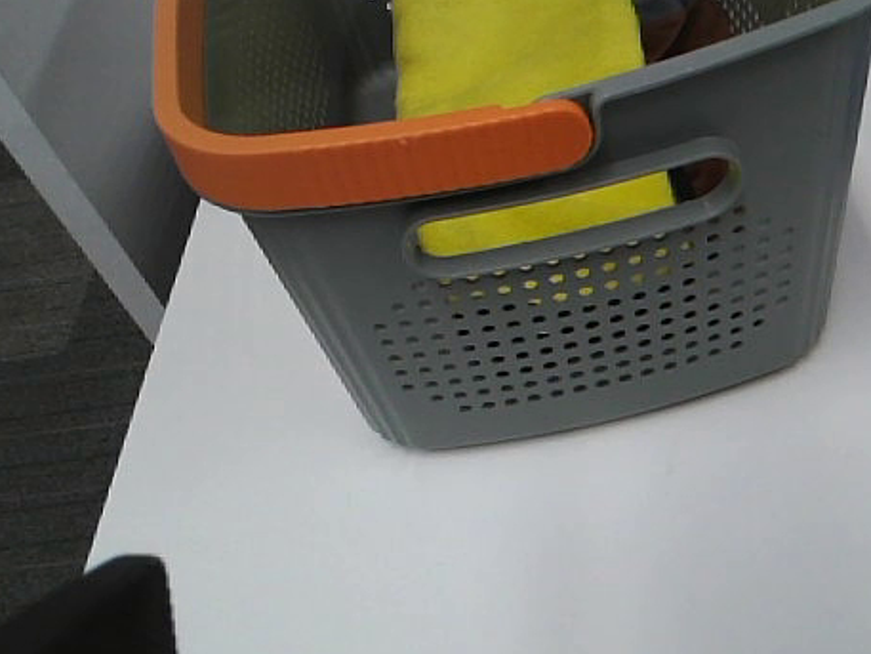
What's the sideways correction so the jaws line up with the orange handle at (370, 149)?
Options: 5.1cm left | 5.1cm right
5.1cm left
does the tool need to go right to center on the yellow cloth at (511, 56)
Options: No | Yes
No
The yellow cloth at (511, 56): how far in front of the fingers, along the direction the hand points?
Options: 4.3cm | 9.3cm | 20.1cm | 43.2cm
43.2cm
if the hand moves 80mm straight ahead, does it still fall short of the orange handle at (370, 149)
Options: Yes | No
Yes
